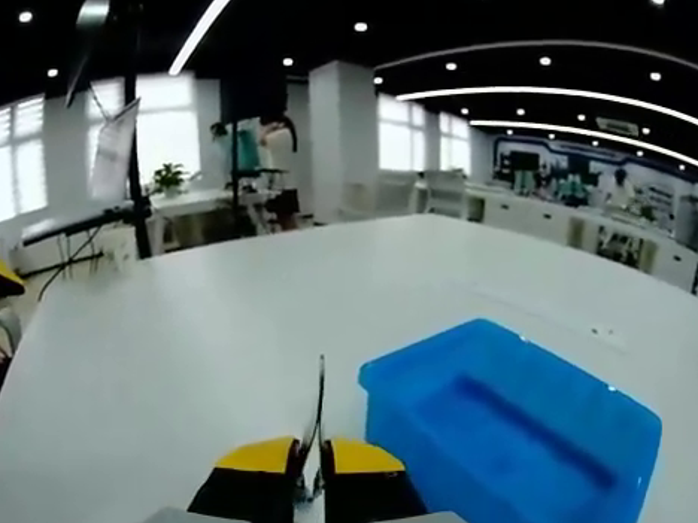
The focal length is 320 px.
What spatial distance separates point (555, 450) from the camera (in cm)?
14.6

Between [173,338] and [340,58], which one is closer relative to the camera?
[173,338]

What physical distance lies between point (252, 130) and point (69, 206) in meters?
3.207

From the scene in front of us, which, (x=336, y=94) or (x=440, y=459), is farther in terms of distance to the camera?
(x=336, y=94)

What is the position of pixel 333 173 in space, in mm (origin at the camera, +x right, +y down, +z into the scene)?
(-192, -1195, 4171)

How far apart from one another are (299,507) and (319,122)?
4.466 meters

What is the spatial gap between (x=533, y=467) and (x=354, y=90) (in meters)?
4.446

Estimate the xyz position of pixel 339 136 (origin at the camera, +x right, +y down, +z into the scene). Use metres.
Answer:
(-0.091, -1.639, 3.905)

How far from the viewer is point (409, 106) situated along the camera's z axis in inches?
207.16

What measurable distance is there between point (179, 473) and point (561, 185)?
559.3cm

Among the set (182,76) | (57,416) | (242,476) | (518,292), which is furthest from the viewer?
(182,76)

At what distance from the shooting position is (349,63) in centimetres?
369.0

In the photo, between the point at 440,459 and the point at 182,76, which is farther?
the point at 182,76

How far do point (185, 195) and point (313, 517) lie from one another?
2.691 meters

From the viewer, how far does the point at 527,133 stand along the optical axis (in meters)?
4.890

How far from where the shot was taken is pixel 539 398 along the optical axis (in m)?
0.175

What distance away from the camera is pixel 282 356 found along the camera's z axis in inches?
10.29

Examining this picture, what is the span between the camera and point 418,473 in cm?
13.1

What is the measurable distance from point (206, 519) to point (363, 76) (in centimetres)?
466.6

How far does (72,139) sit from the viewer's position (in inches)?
104.09

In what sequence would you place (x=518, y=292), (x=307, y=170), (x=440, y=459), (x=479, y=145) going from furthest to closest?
(x=479, y=145) → (x=307, y=170) → (x=518, y=292) → (x=440, y=459)

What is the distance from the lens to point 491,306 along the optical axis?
370mm

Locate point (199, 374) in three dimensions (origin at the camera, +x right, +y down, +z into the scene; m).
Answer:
(-0.122, 0.093, 0.226)
